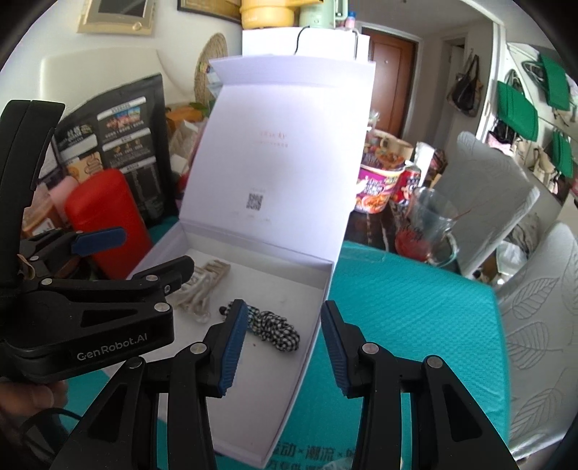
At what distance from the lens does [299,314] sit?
9.97 inches

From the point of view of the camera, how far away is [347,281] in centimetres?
28.7

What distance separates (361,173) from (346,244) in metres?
0.131

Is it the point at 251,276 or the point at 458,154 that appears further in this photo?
the point at 458,154

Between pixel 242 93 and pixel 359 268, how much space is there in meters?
0.304

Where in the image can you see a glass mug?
(426, 228)

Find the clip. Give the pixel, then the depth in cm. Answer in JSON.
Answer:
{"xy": [201, 286], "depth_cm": 22.4}

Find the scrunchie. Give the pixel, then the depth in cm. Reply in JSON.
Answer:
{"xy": [276, 329], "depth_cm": 21.0}

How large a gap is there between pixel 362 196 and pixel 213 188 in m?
0.266

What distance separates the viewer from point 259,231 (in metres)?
0.259

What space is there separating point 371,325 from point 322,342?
0.065 metres

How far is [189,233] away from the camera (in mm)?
297

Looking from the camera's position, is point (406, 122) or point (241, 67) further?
point (406, 122)

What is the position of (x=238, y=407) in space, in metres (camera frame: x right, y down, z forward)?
(-0.045, 0.160, 0.176)

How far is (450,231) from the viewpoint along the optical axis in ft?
0.838

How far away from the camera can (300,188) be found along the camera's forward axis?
0.804ft

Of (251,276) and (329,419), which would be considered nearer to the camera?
(329,419)

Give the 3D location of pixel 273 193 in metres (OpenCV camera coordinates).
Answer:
(-0.012, -0.062, 0.253)

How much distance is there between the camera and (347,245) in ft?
1.093

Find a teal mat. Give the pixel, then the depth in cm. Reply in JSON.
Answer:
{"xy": [415, 325], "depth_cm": 23.5}

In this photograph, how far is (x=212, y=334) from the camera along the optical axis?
0.291 ft

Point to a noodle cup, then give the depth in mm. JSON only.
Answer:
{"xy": [376, 184], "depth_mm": 363}
